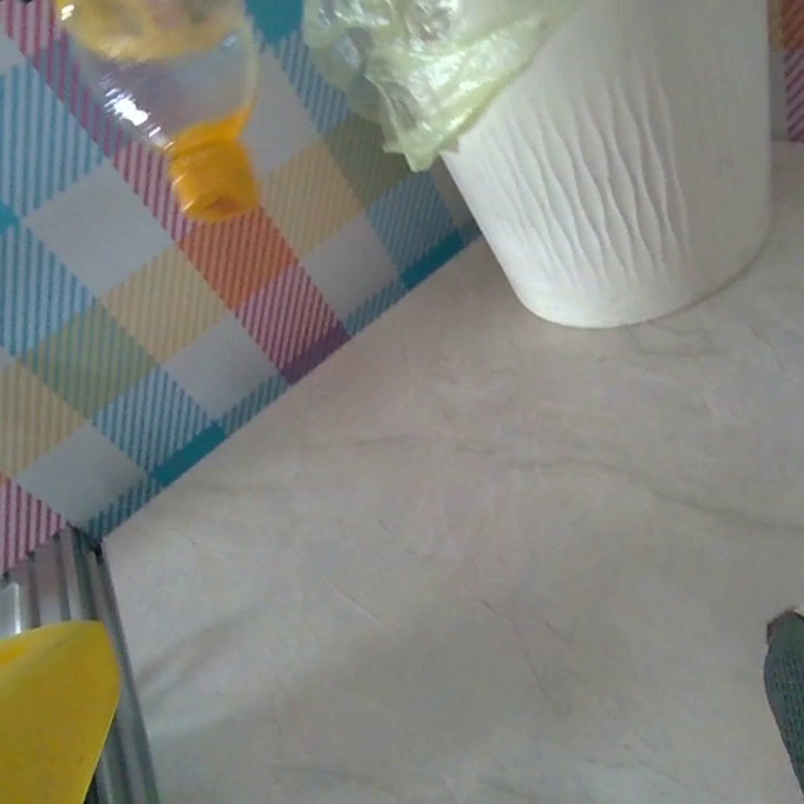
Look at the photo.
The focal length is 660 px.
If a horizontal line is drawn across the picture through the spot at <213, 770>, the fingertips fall above it.
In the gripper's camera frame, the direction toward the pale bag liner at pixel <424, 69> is up.
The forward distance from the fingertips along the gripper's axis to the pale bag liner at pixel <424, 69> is 37 cm.
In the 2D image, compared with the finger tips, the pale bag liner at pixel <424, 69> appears higher.
